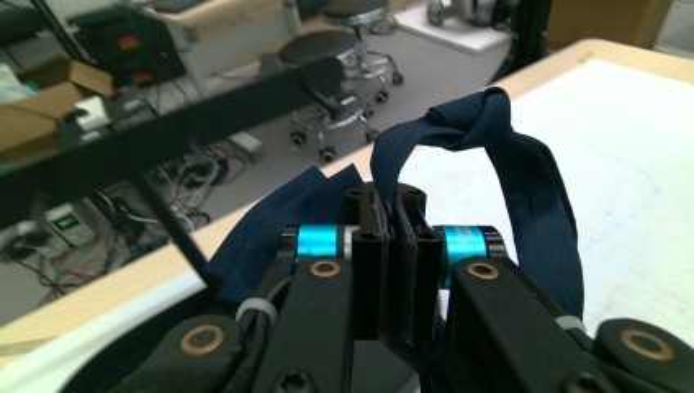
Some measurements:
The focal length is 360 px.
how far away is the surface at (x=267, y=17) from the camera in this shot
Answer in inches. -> Approximately 67.8 inches.
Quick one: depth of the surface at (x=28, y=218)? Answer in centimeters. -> The surface at (x=28, y=218) sits about 15.9 centimeters away.
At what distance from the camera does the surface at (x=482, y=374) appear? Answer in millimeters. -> It's roughly 64 millimeters from the lens.
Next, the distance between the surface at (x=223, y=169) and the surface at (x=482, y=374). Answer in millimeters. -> roughly 1686 millimeters
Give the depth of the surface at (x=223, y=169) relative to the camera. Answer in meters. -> Roughly 1.634 meters from the viewpoint.
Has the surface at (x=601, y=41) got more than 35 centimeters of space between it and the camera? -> Yep
